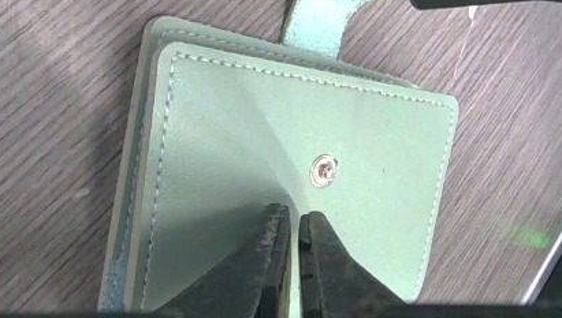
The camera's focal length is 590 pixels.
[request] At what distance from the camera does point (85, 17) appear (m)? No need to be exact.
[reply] around 0.13 m
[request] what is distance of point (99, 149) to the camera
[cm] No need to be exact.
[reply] around 13 cm
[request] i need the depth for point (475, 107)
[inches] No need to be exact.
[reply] around 9 in
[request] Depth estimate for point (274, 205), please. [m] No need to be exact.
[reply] around 0.14 m
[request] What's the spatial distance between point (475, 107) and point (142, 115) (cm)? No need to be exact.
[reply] around 14 cm
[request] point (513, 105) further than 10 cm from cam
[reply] yes
